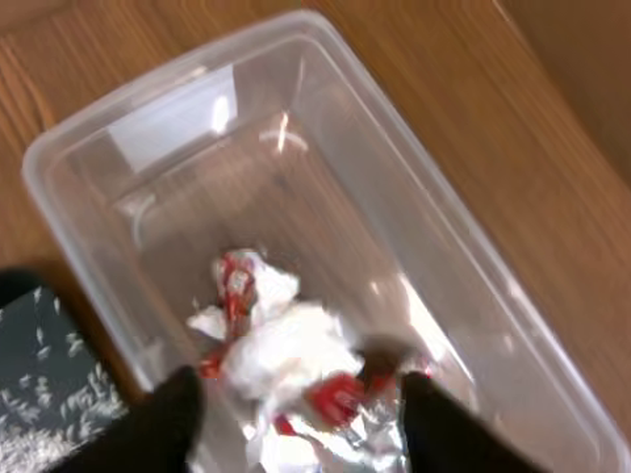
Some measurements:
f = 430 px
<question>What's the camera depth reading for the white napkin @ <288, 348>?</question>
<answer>25.6 cm</answer>
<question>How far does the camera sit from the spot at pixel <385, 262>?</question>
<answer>32.6 cm</answer>
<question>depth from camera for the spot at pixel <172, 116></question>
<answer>24.9 cm</answer>
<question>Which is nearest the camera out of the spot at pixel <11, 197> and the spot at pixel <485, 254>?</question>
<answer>the spot at pixel <485, 254></answer>
